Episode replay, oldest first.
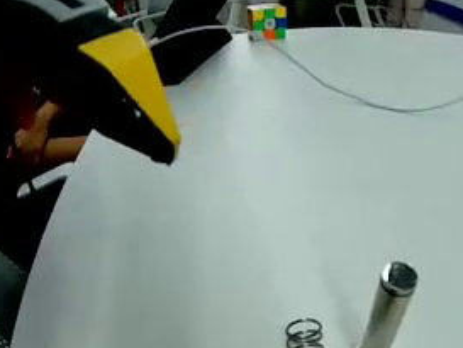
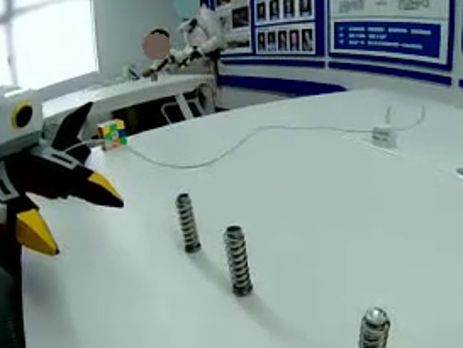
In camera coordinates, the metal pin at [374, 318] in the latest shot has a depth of 156 millimeters.
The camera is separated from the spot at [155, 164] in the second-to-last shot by 278 millimeters.
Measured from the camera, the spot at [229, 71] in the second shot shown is 4500 millimeters away.
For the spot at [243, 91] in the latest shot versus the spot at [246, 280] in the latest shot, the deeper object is the spot at [243, 91] in the latest shot.
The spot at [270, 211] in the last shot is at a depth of 405 millimeters.
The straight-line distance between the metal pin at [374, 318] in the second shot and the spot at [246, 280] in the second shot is 128 millimeters.
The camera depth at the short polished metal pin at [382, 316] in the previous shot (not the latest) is 98 millimeters.
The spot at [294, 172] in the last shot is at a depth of 510 millimeters.
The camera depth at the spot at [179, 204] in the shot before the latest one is 230 millimeters.
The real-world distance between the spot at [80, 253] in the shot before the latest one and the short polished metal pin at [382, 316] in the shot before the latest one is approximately 180 millimeters.
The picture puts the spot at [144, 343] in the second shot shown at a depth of 236 millimeters.
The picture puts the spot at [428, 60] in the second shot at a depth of 2118 millimeters.
